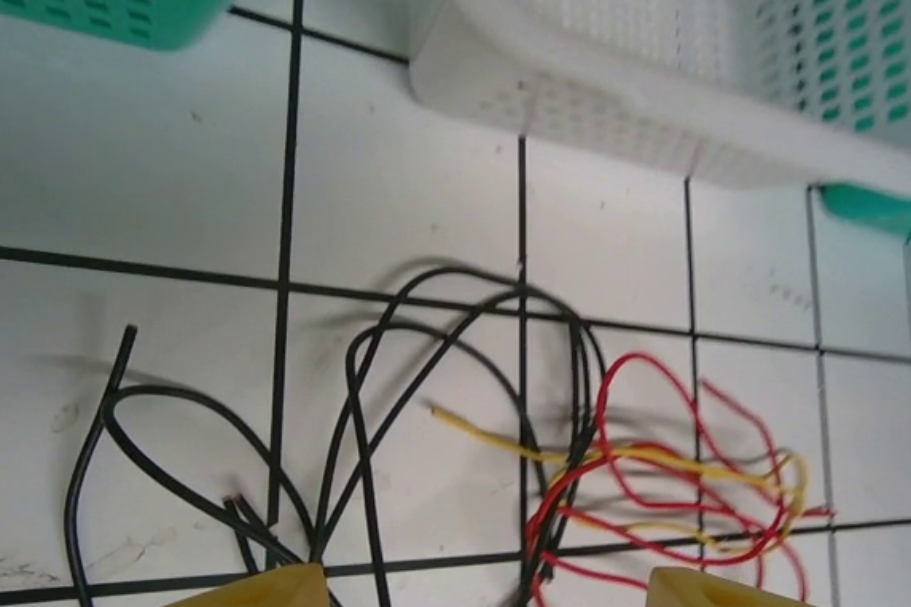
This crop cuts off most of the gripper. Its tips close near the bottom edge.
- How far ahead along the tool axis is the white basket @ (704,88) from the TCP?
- 130 millimetres
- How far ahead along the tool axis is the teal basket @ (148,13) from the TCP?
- 135 millimetres
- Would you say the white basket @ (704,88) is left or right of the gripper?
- right
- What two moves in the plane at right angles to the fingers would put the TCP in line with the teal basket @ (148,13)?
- 96 millimetres left, then 84 millimetres up
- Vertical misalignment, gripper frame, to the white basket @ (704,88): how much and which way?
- 64 millimetres up
